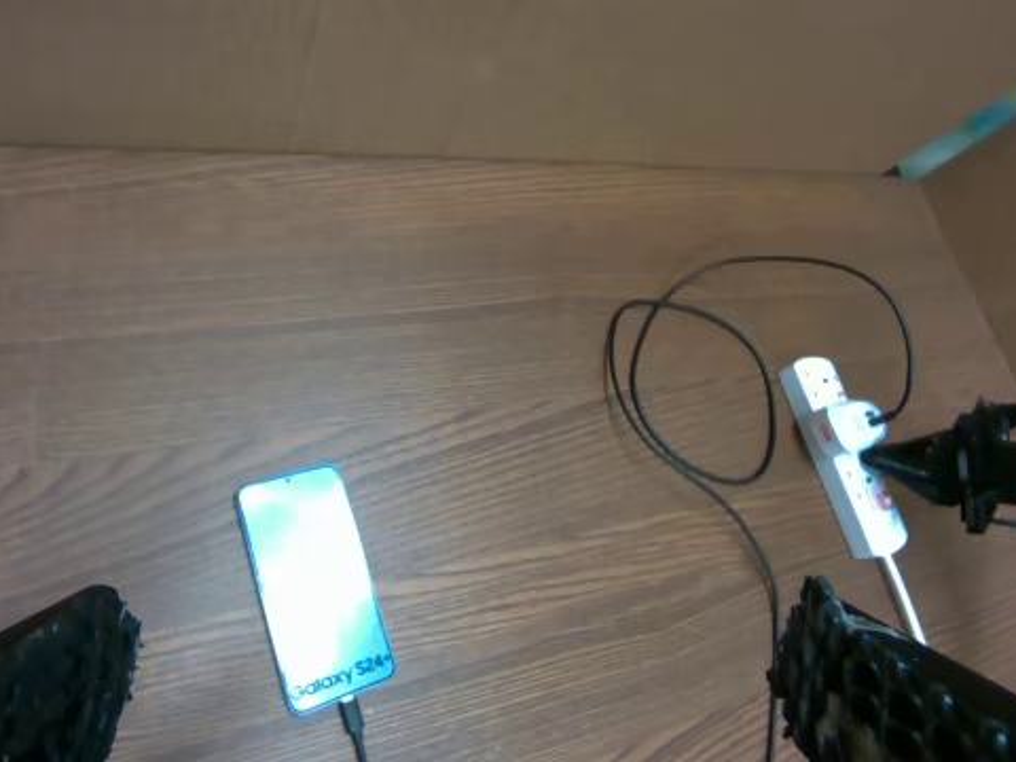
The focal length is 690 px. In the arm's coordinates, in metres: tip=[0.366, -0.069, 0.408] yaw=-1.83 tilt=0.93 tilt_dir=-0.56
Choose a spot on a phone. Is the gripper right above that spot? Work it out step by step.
Phone: at (310, 568)
Spot straight below the gripper: (230, 669)
Error right in the picture ≈ 0.043 m
Error up in the picture ≈ 0.066 m
Picture right, in the arm's axes = (cos(yaw), sin(yaw)) = (cos(-1.83), sin(-1.83)) = (-0.256, -0.967)
Picture up, in the arm's axes = (-sin(yaw), cos(yaw)) = (0.967, -0.256)
Move = error right × picture right + error up × picture up = 0.043 × (-0.256, -0.967) + 0.066 × (0.967, -0.256) = (0.053, -0.058) m
Target = tip + move = (0.366, -0.069) + (0.053, -0.058) = (0.419, -0.127) m
Distance to move = √(0.053² + (-0.058)²) = 0.079 m
Lined up (within 0.02 m)? 0.079 ≥ 0.02, so no
